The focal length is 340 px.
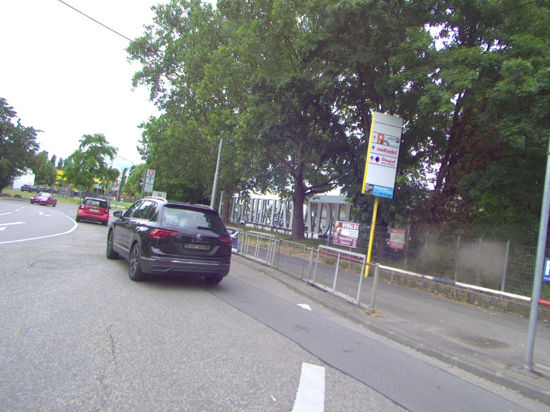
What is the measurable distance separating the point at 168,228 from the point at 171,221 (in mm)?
162

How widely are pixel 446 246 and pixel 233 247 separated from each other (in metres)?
6.20

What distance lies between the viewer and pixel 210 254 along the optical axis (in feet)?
21.0

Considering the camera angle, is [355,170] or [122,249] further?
[355,170]

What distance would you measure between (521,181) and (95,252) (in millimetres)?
12393

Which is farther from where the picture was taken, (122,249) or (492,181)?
(492,181)

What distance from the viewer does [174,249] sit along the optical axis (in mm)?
6045

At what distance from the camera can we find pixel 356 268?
11.5 meters

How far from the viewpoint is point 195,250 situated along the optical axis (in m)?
6.27

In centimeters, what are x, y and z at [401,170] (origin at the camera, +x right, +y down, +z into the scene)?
(472, -127, 1244)

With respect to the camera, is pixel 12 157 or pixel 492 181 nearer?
pixel 492 181

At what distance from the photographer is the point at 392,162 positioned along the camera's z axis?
1065 cm

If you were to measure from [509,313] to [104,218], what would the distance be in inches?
800

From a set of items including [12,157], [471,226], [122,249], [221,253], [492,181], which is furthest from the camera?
[12,157]

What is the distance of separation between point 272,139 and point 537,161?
30.2 ft

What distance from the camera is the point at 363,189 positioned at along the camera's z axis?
42.5 feet

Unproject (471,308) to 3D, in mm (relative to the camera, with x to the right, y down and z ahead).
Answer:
(4722, 2360, 7846)

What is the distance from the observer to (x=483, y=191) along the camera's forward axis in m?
9.87

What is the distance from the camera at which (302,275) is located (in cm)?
898

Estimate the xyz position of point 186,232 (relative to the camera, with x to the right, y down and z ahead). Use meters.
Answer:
(-1.59, 0.46, 6.17)

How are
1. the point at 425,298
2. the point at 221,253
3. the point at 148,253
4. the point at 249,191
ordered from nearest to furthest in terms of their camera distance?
the point at 148,253 < the point at 221,253 < the point at 425,298 < the point at 249,191

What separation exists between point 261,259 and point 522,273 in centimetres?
846

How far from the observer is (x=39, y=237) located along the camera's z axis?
10886 millimetres
